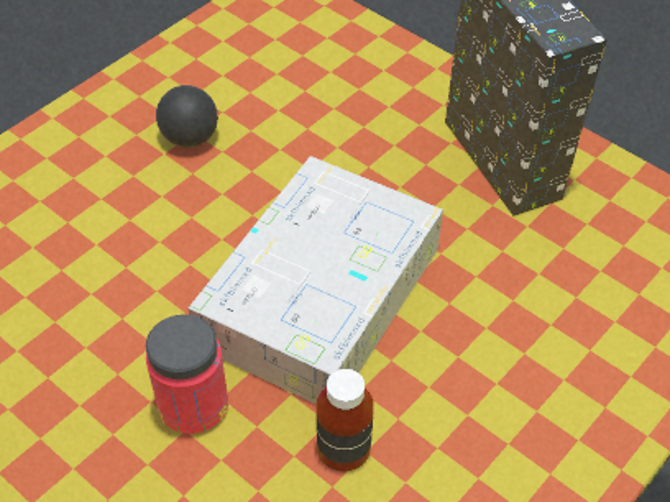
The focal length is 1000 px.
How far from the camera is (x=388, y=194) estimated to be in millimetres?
986

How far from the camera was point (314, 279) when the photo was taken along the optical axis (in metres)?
0.917

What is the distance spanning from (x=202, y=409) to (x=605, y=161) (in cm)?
53.8

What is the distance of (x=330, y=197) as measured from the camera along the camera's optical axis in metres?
0.982

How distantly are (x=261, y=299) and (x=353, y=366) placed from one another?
4.05 inches

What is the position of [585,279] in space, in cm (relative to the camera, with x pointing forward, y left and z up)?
(99.9, -25.1, -2.9)

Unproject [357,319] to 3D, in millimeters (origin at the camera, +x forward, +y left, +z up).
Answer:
(888, -20, -61)

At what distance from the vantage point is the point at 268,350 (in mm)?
876

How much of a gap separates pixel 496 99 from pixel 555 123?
7.2 centimetres

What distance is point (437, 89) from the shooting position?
1180 mm

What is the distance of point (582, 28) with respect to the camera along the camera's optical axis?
36.00 inches

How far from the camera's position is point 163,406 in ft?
2.800

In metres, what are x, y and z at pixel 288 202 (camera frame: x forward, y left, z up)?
(0.978, 0.045, 0.047)

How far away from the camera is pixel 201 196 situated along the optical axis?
1.067 m

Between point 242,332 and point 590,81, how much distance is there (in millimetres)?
399

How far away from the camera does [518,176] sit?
1.014 metres

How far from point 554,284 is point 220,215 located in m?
0.350
